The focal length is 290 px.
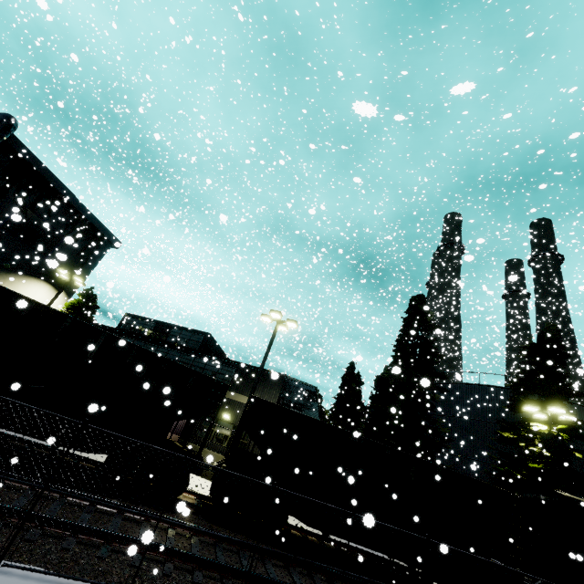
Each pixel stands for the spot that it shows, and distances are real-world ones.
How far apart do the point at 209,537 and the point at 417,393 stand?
779 inches

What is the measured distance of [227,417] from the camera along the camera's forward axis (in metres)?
20.5

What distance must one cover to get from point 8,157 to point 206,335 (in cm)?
1986

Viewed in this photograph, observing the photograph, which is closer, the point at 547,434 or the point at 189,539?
the point at 189,539

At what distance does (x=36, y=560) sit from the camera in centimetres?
462

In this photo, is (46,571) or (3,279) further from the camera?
(3,279)

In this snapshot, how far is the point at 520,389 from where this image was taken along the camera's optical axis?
65.4 feet

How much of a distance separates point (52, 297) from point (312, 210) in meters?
29.6

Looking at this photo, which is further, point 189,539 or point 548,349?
point 548,349

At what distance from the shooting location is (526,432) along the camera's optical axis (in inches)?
708

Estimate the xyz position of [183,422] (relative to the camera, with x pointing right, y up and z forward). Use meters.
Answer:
(-8.55, -10.36, 23.09)

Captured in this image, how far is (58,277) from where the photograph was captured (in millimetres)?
25969

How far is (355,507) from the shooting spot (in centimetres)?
1120

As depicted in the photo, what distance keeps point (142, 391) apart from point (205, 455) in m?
11.8

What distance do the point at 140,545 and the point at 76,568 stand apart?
1259 mm

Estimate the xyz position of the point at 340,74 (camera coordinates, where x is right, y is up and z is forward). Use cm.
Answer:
(125, 556, 746)

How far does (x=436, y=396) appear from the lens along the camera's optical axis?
84.0 ft

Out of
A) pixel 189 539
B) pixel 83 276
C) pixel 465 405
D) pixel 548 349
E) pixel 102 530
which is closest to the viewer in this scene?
pixel 102 530

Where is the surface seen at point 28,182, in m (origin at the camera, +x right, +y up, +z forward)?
(-20.52, 8.50, 22.77)

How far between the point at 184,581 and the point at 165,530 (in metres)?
2.55

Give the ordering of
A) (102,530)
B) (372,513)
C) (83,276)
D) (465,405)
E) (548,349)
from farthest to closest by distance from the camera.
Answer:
(83,276)
(465,405)
(548,349)
(372,513)
(102,530)

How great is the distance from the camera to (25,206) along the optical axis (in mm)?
22859

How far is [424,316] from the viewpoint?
27.0 meters
